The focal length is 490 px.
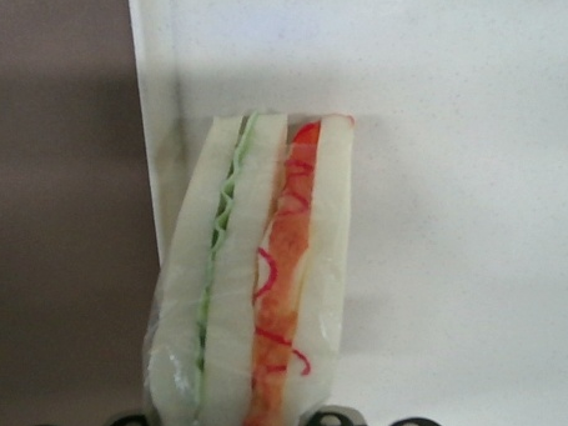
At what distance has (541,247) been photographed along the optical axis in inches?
7.63

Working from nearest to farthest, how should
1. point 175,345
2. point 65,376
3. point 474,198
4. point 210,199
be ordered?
point 175,345, point 210,199, point 474,198, point 65,376

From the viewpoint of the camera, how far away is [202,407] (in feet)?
0.357

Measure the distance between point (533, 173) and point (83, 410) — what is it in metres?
0.238

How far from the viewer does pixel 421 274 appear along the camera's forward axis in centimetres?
20.2

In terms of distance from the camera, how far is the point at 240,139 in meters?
0.165

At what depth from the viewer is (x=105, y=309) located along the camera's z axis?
0.728ft

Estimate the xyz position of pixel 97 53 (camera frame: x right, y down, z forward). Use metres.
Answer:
(-0.068, -0.059, 0.182)

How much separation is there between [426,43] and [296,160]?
0.212 feet

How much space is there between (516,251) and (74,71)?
187mm

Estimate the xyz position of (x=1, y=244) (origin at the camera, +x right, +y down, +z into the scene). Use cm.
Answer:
(-12.3, 1.4, 21.4)

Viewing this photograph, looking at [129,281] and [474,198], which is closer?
[474,198]

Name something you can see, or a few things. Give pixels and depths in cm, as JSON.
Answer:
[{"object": "sandwich", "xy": [255, 296], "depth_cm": 12.1}]

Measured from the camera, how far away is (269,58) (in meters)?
0.176

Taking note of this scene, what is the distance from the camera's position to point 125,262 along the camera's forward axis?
0.213 m

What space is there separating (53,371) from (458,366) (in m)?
0.194

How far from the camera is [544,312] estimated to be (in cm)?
20.4

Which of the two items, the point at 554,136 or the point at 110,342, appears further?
the point at 110,342
